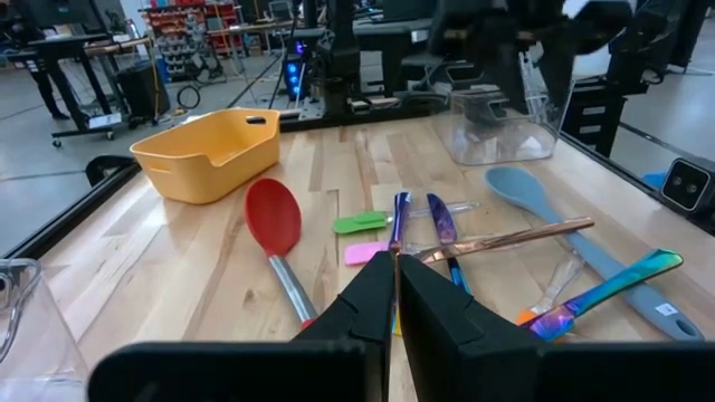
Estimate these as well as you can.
Q: how far is the red spatula located at (272, 206) in front of gripper along the direction its pointing
A) 25.8 centimeters B) 16.1 centimeters C) 10.0 centimeters D) 41.5 centimeters
A: A
Q: Identify whether the red spatula located at (272, 206) is left or right of the gripper in the image.
A) right B) left
A: B
